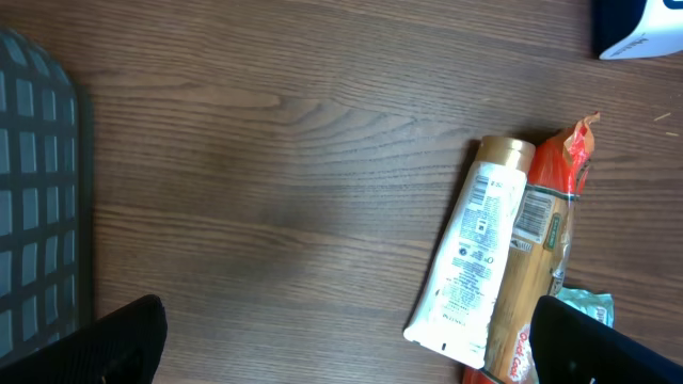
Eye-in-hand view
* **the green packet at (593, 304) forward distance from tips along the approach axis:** 20 centimetres
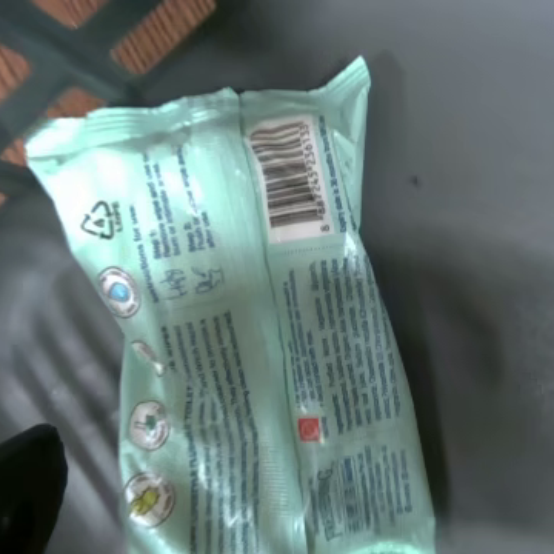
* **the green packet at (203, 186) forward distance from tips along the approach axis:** 4 centimetres
